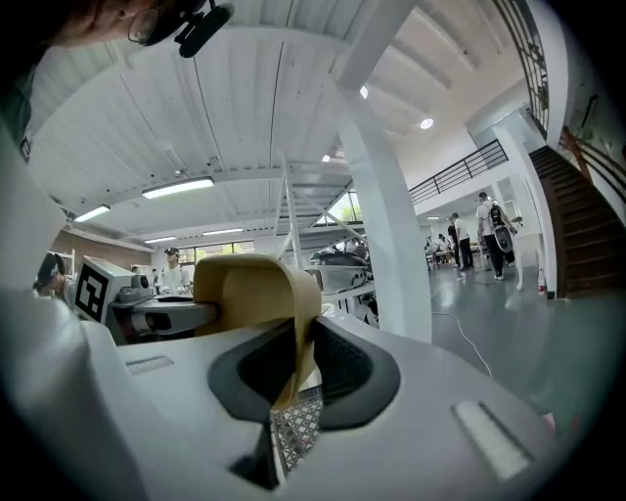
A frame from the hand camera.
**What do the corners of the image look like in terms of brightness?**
Dark, nearly black

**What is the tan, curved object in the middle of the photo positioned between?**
It is between the dark pads of the gripper's jaws.

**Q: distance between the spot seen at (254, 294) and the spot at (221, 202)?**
It's about 300.9 centimeters.

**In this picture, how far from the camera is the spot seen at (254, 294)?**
14.4 centimeters from the camera.

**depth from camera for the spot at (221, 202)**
Roughly 248.5 centimeters.

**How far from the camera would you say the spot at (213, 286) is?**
14.9 centimeters, roughly.

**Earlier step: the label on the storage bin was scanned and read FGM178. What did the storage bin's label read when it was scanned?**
FGM178

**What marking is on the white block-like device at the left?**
A black and white square marker

